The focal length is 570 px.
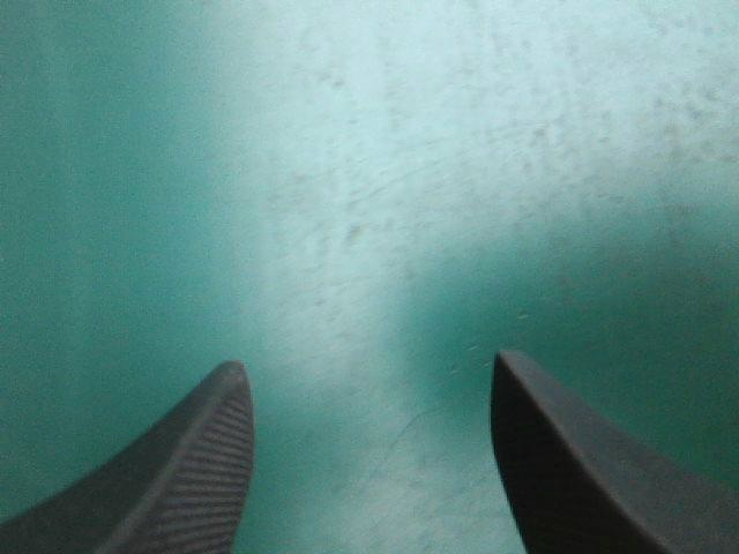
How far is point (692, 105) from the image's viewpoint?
1.083ft

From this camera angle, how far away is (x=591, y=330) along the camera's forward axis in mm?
287

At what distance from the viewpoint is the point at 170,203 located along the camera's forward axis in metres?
0.27

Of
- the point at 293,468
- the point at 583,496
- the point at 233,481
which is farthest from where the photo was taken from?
the point at 293,468

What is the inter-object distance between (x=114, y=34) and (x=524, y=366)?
0.869ft

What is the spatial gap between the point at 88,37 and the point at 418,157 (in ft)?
0.56

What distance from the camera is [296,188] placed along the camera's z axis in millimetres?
278

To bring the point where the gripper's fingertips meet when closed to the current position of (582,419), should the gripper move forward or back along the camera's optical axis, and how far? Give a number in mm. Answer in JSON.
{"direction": "back", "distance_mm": 32}

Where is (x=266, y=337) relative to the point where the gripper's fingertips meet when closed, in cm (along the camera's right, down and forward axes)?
(-4.6, 0.9, 13.8)

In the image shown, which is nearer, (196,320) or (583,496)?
(583,496)

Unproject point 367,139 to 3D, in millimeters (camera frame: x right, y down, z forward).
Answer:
(1, -56, 292)

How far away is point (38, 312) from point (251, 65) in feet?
0.50

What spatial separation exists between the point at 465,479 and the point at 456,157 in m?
0.16

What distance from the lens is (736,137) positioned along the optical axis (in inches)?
12.99

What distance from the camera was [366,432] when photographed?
256mm

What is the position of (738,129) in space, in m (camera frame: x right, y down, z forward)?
(0.214, -0.068, 0.331)

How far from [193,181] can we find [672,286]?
249 mm

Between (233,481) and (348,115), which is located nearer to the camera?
(233,481)

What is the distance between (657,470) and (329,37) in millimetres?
274

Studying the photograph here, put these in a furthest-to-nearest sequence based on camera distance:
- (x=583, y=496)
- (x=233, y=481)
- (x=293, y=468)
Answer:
(x=293, y=468) → (x=233, y=481) → (x=583, y=496)

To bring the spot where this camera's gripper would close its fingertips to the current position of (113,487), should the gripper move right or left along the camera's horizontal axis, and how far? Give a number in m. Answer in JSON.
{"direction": "left", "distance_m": 0.034}

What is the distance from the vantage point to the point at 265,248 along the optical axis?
0.27m

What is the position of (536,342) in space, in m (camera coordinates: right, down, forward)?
(0.084, 0.046, 0.280)

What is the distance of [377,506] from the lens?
24.8 centimetres

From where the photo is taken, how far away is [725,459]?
0.28m

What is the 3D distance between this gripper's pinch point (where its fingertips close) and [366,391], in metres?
0.14
